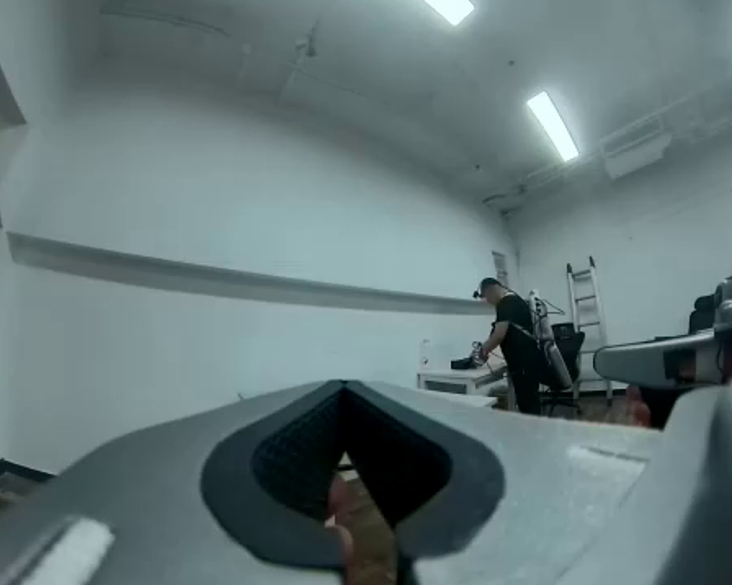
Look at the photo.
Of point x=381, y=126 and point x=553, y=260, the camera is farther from point x=553, y=260.
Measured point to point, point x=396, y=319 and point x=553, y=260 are 279 centimeters apart.
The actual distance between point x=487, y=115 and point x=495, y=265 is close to 194 centimeters.
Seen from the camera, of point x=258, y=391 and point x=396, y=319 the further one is point x=396, y=319.
